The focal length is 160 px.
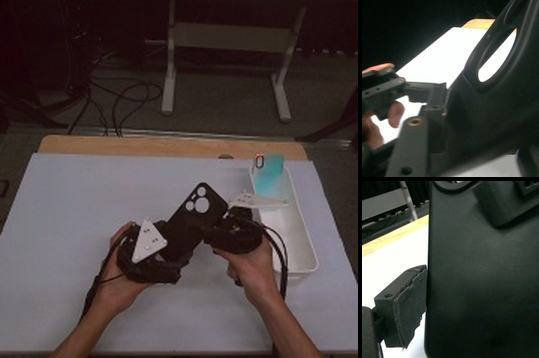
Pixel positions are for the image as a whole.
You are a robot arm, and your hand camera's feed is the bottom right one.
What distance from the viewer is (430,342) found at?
89 millimetres

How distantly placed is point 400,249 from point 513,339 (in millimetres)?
334

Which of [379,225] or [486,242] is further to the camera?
[379,225]

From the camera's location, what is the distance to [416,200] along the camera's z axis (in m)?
2.281

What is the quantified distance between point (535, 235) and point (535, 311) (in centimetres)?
4.1

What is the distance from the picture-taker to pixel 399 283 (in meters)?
0.077

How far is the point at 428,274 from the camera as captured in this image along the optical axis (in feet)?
0.302

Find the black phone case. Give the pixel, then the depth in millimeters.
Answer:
(490,288), 83 millimeters

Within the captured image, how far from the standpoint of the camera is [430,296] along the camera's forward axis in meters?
0.090

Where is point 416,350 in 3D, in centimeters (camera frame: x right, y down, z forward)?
(-3.9, 9.7, 19.9)

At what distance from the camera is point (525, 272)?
0.081 meters

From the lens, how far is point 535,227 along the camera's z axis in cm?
8.2

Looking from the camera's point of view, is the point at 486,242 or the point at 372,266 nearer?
the point at 486,242

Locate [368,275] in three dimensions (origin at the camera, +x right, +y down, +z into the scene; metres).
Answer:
(-0.150, 0.010, 0.326)

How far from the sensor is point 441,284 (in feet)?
0.293

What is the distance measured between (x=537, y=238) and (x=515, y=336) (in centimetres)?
5.5

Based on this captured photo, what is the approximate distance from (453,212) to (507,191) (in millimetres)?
32

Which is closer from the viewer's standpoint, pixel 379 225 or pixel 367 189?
pixel 367 189
